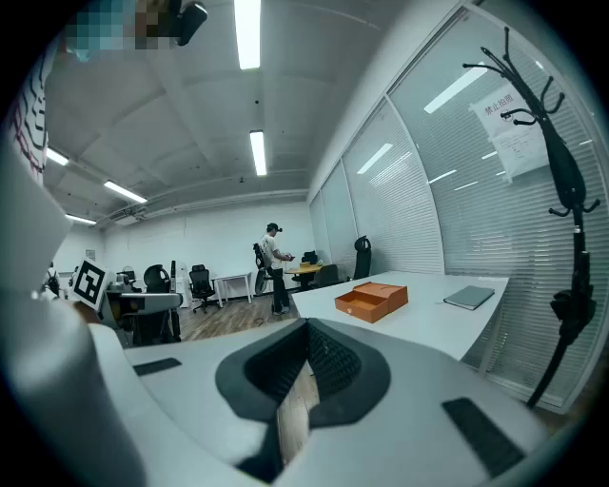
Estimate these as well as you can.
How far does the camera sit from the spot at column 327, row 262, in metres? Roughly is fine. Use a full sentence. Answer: The z-distance from the camera to the spot at column 327, row 262 is 3.20 metres.
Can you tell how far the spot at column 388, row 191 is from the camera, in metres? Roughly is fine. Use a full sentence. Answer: From the lens, the spot at column 388, row 191 is about 1.22 metres away.
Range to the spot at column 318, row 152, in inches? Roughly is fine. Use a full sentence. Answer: The spot at column 318, row 152 is at a depth of 109 inches.
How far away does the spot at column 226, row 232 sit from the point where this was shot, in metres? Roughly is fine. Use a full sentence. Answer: From the viewpoint of this photo, the spot at column 226, row 232 is 3.86 metres away.
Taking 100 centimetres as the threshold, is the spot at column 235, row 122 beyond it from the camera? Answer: Yes.
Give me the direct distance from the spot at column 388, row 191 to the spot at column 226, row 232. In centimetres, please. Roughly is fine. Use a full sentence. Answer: The Euclidean distance from the spot at column 388, row 191 to the spot at column 226, row 232 measures 408 centimetres.
